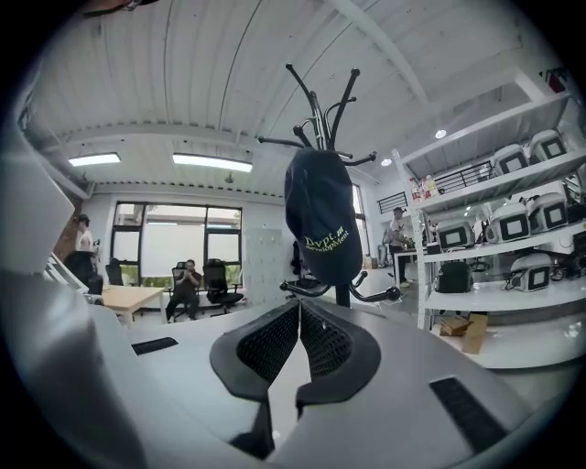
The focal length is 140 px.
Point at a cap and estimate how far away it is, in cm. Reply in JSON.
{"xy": [320, 217], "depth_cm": 20.6}
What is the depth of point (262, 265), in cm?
302.2
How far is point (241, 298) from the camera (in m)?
2.209
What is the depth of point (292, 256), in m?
3.945
